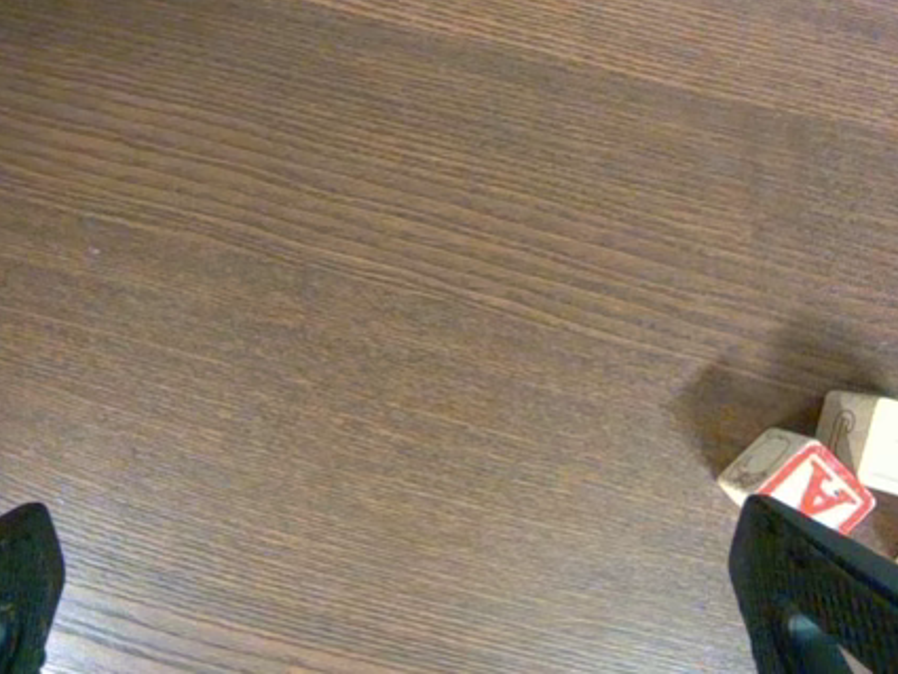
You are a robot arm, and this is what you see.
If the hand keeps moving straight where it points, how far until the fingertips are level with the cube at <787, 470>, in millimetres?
approximately 110 millimetres
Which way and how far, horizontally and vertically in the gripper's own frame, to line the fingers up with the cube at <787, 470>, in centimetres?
right by 13.0 centimetres / down by 8.1 centimetres
